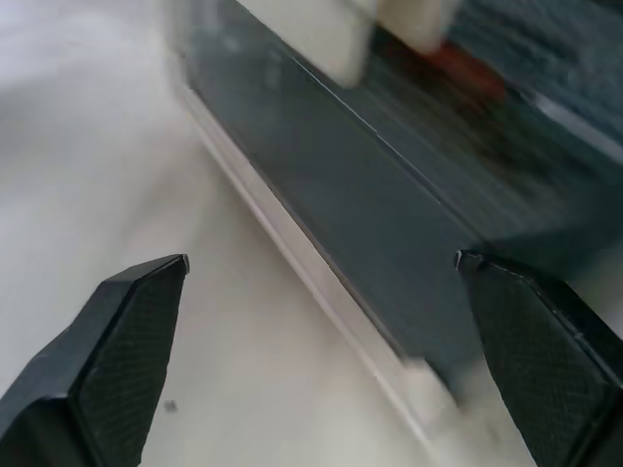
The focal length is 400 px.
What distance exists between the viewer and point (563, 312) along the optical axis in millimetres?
66

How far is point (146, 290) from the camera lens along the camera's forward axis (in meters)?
0.076

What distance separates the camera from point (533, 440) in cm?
7.1

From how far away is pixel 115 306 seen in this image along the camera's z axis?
0.224 ft

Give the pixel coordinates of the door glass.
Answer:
(394, 193)

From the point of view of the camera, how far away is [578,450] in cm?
6.2

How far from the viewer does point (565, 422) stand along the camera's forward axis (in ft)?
0.209

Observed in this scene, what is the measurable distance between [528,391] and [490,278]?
0.024 metres

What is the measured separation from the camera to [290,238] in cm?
18.4

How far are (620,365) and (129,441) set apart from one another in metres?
0.079

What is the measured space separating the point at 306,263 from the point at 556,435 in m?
0.123

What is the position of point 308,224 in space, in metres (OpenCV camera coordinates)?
(-0.001, -0.004, 0.172)

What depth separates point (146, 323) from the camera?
7.5cm

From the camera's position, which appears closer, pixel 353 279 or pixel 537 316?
pixel 537 316

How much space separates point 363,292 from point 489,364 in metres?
0.069

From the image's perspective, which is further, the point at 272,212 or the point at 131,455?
the point at 272,212

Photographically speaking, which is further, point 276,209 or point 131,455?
point 276,209

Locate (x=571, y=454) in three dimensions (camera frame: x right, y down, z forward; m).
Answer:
(0.042, 0.036, 0.063)
